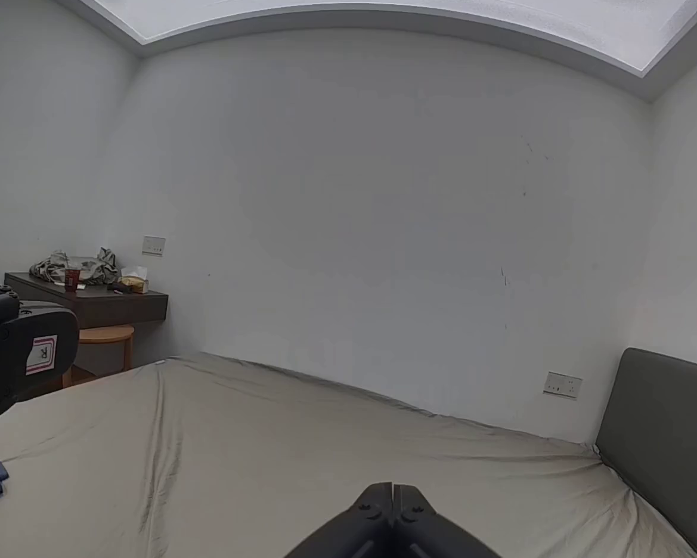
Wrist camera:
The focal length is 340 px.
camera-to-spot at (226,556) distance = 40.8 cm
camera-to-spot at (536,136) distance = 134.9 cm
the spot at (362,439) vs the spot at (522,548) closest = the spot at (522,548)
